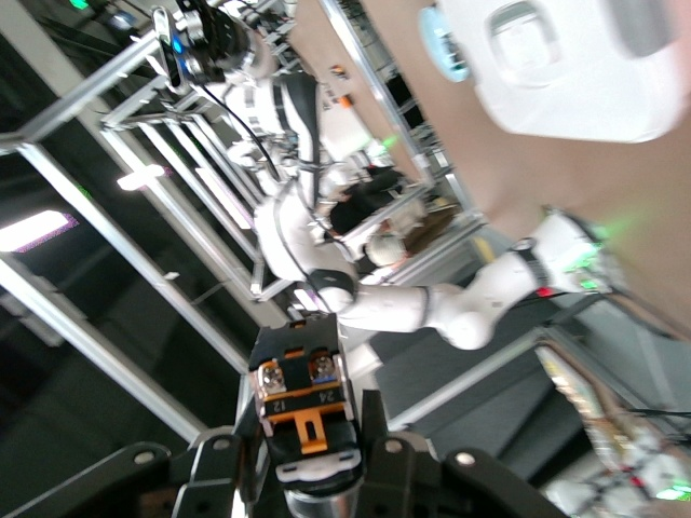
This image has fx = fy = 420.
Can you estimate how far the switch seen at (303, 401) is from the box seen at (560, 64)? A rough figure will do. 44 cm
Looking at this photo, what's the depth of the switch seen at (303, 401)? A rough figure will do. 13 cm
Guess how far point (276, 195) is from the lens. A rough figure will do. 75 cm
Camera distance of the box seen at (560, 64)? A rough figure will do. 41 cm
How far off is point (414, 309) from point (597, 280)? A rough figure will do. 42 cm
